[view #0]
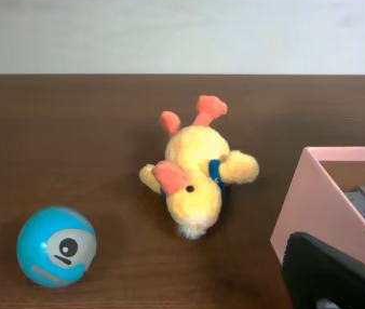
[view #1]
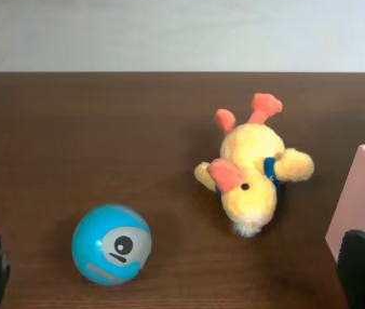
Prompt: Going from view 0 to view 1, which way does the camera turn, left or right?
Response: left

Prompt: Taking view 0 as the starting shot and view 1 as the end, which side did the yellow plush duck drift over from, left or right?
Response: left

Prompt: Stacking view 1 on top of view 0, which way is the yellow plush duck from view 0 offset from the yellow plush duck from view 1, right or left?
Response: left

